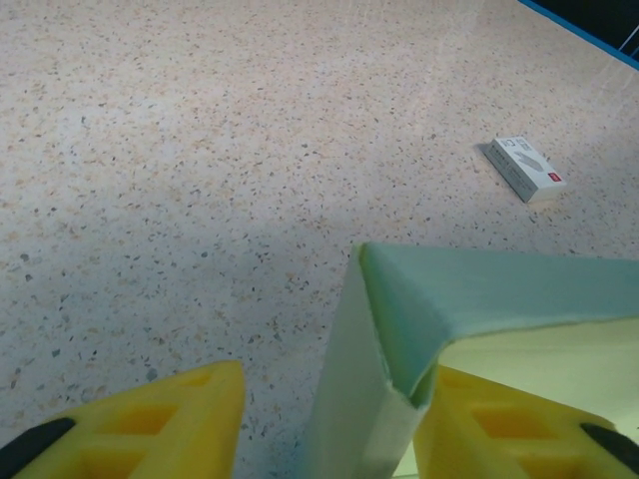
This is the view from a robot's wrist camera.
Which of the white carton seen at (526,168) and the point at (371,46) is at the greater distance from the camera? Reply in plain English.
That would be the point at (371,46).
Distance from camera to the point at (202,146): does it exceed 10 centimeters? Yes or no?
Yes.
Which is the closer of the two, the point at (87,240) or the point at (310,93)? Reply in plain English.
That's the point at (87,240).
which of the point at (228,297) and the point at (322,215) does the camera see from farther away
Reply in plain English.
The more distant is the point at (322,215).
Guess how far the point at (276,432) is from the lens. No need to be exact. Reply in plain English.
The camera is 15 centimeters from the point at (276,432).
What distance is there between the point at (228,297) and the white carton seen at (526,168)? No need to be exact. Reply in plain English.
approx 23 centimeters
